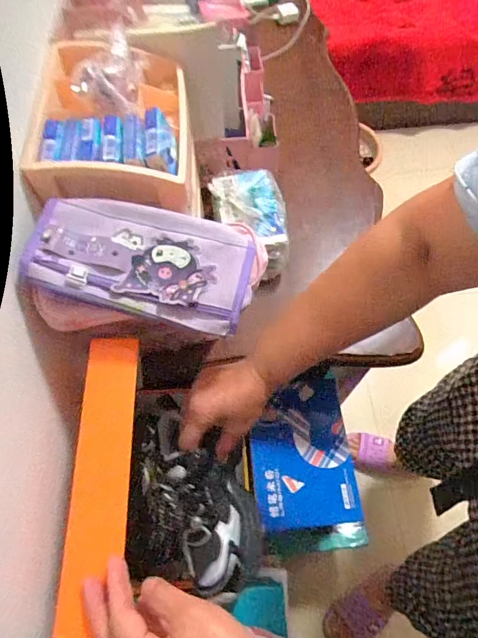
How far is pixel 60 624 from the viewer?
31.1 centimetres

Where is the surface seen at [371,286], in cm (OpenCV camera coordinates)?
(12.4, -3.1, 36.7)

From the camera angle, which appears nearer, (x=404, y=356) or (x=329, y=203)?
(x=404, y=356)

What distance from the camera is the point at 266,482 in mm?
655

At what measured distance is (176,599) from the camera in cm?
28.9

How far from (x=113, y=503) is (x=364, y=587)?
3.037 ft

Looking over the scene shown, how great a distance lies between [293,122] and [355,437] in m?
0.871

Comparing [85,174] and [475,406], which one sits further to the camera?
[475,406]

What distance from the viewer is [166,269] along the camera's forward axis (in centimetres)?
39.7

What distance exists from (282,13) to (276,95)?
333 millimetres

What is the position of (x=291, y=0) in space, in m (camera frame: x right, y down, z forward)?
(0.134, -0.816, 1.007)

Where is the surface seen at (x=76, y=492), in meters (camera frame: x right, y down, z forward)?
(-0.154, 0.164, 0.372)

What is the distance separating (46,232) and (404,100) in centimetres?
167.2

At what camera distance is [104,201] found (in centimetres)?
41.3

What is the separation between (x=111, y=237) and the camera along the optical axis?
395 mm

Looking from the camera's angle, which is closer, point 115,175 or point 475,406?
point 115,175

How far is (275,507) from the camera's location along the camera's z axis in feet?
2.099

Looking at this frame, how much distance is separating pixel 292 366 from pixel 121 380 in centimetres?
17.9

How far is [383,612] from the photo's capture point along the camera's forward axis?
3.162ft

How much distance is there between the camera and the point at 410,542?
1.096 metres

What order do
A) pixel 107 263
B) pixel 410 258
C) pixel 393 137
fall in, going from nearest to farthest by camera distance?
pixel 410 258, pixel 107 263, pixel 393 137

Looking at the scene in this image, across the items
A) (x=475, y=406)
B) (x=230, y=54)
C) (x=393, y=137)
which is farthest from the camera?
(x=393, y=137)

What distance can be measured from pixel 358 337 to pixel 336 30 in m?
2.198
